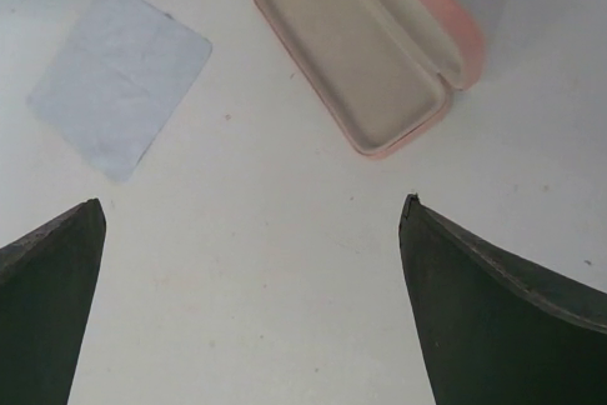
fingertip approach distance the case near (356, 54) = 20.9 centimeters
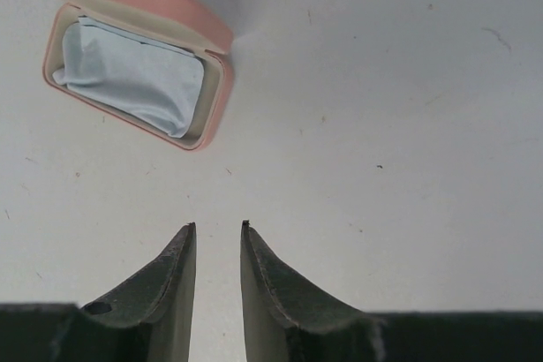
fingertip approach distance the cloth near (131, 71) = 17.6 centimeters
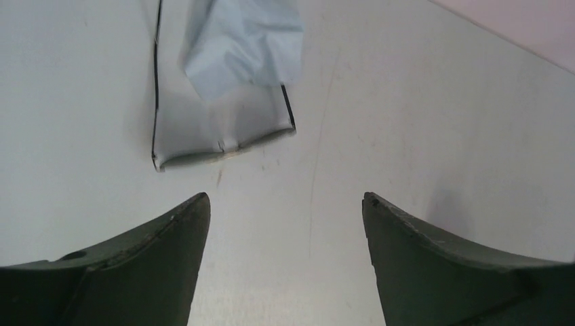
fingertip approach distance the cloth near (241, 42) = 20.3 centimeters
